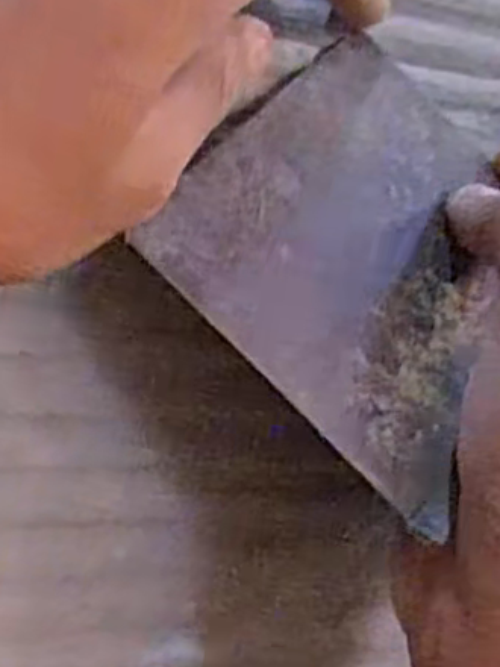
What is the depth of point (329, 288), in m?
0.249
